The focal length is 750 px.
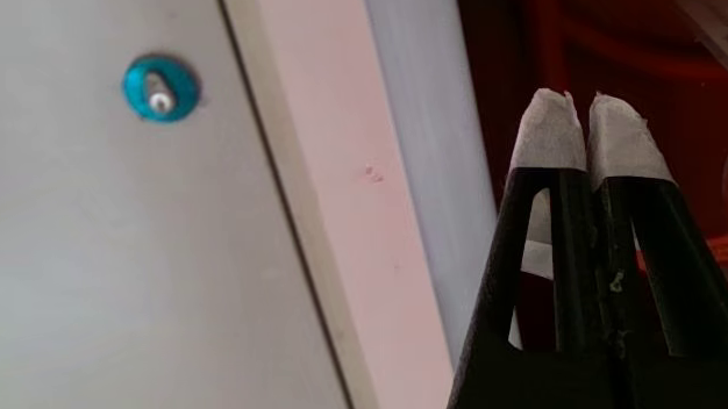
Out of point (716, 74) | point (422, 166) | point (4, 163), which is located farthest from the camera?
point (4, 163)

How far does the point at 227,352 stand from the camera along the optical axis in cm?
68.8

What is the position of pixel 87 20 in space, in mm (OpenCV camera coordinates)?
(-183, -126, 551)

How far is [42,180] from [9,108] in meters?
0.058

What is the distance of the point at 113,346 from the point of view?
0.688 meters

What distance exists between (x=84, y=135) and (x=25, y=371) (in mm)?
227

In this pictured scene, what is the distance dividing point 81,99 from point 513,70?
310mm

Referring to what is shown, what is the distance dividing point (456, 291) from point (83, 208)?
1.163ft

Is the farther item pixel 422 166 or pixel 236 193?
pixel 236 193

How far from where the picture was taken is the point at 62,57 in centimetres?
56.5

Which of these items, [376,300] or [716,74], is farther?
[376,300]

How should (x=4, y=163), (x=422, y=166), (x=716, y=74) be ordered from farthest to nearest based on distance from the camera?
(x=4, y=163)
(x=716, y=74)
(x=422, y=166)

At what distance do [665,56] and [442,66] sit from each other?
23.0 cm

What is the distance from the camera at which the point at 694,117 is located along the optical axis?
0.505 metres

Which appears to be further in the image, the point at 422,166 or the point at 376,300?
the point at 376,300

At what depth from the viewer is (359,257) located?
603 millimetres

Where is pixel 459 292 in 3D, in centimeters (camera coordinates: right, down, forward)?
(4.8, 4.2, 37.8)

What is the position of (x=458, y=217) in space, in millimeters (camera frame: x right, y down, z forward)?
(45, 6, 359)

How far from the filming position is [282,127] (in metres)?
0.581

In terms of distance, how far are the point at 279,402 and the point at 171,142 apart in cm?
26.0

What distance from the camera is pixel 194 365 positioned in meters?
0.695

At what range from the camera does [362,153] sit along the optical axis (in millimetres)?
560

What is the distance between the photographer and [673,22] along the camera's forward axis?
0.473m
